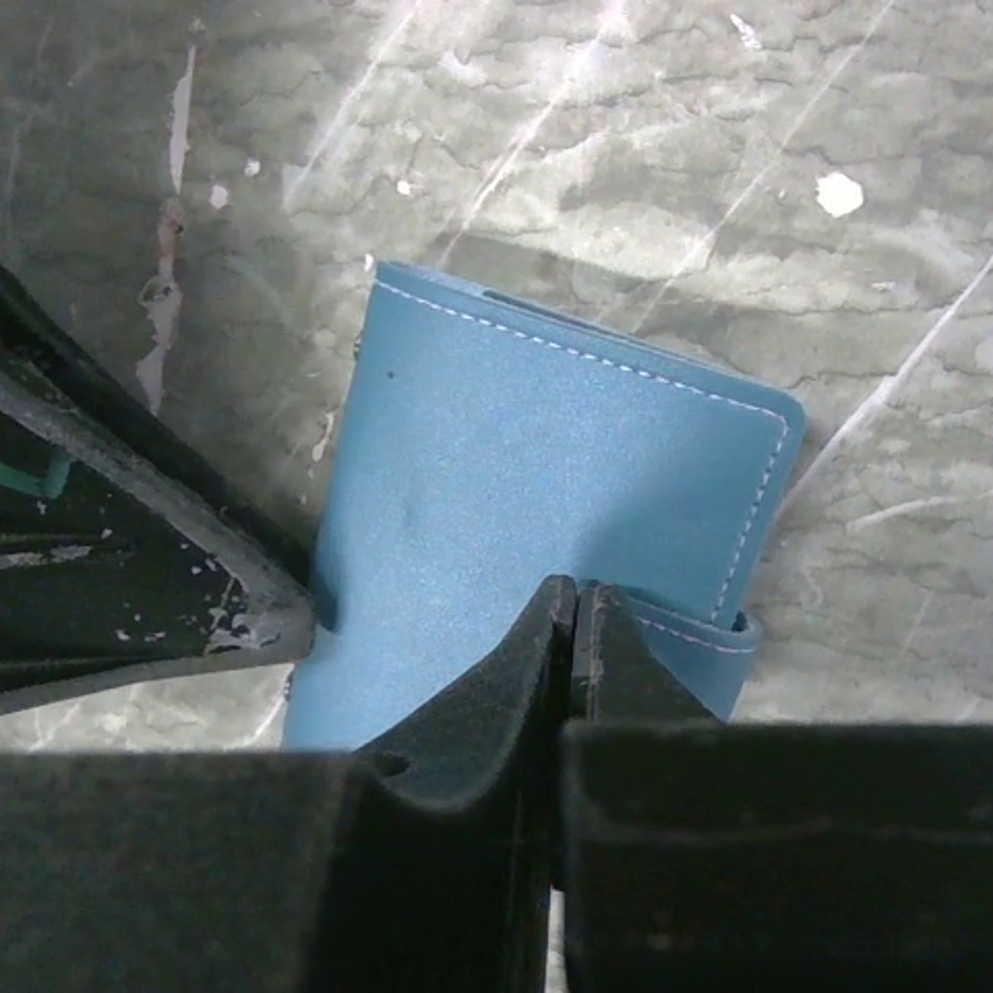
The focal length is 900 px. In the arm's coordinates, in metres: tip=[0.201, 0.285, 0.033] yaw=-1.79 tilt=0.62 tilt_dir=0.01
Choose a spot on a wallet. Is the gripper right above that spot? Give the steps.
Wallet: at (557, 454)
Where the gripper would land: (596, 584)
Offset right in the image ~ -0.007 m
Offset up in the image ~ 0.023 m
Image right, in the arm's axes = (cos(yaw), sin(yaw)) = (cos(-1.79), sin(-1.79)) = (-0.217, -0.976)
Image up, in the arm's axes = (-sin(yaw), cos(yaw)) = (0.976, -0.217)
Move = offset right * image right + offset up * image up = -0.007 * (-0.217, -0.976) + 0.023 * (0.976, -0.217) = (0.024, 0.002) m
Target = tip + move = (0.201, 0.285) + (0.024, 0.002) = (0.225, 0.287) m
Distance to move = sqrt(0.024**2 + 0.002**2) = 0.024 m
Lined up (within 0.02 m)? 0.024 >= 0.02, so no
